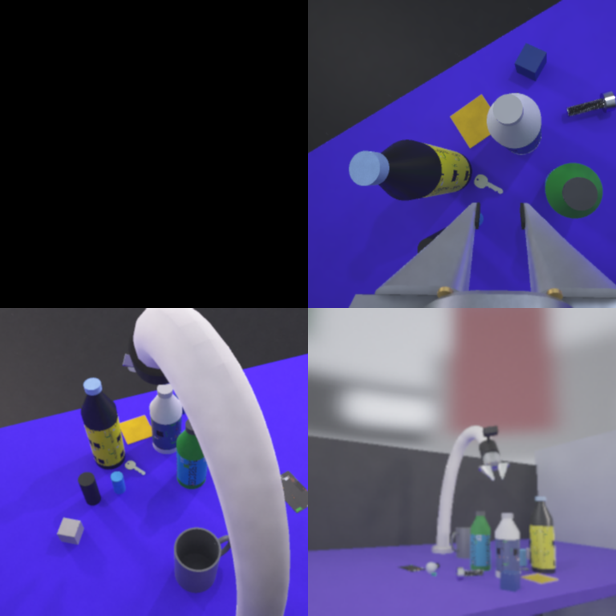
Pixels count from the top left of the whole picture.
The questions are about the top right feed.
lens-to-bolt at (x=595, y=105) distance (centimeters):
35.3
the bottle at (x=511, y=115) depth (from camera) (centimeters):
24.6
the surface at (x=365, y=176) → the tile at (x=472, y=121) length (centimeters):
23.7
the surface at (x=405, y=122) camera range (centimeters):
47.2
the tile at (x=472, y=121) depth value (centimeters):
43.0
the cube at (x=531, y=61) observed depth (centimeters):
37.4
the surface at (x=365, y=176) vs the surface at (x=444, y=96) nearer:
surface at (x=365, y=176)
